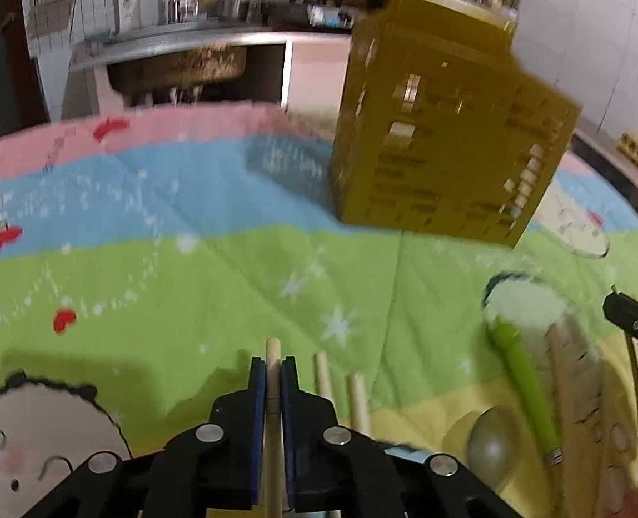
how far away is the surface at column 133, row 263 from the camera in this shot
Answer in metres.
0.171 metres.
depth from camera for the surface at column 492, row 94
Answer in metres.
0.164 metres.
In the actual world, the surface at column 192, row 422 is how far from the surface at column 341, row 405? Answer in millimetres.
64 millimetres.
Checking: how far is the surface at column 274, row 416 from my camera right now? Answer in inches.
4.0 inches.
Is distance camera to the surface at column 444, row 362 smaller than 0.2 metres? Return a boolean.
True
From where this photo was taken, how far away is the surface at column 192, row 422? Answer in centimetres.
12.2 centimetres.
